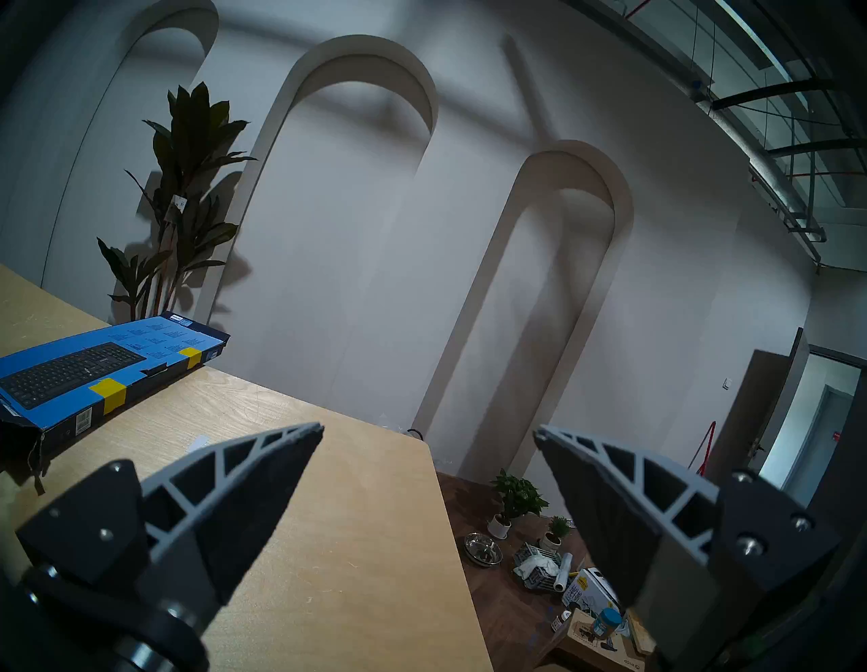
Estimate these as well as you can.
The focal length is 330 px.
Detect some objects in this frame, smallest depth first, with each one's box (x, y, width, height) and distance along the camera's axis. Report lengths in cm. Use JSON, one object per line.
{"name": "blue plastic jar", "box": [592, 608, 30, 31], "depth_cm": 98.3}
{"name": "tall green potted plant", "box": [98, 82, 157, 237], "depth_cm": 125.2}
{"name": "white box", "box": [562, 567, 57, 48], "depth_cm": 135.1}
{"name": "white paper roll", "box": [554, 553, 19, 39], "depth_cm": 151.4}
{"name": "wire basket", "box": [513, 542, 50, 51], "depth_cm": 151.9}
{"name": "round metal tray", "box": [464, 532, 39, 35], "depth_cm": 168.8}
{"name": "small potted plant", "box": [539, 516, 31, 36], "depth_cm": 175.5}
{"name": "small potted plant", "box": [488, 469, 61, 70], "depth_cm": 178.5}

